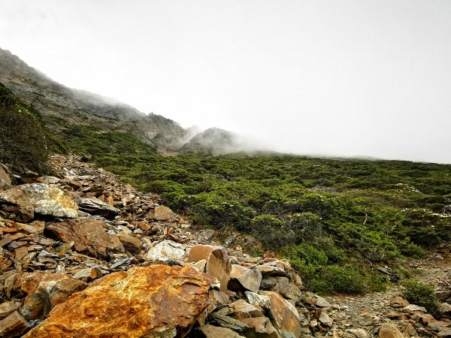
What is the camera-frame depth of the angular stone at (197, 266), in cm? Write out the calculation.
Edges: (190, 263), (206, 263)
Physical size across the line of sight: about 33.4 cm
Apparent size = 206 - 190 = 16 px
Focal length: about 230 px
Distance = focal length * physical size / apparent size = 230 * 33.4 / 16 = 480.1 cm
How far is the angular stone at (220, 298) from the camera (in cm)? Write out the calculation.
Edges: (209, 295), (230, 300)
Physical size across the line of sight: about 38.1 cm
Apparent size = sqrt((230 - 209)^2 + (300 - 295)^2) = 22 px
Distance = focal length * physical size / apparent size = 230 * 38.1 / 22 = 398.3 cm
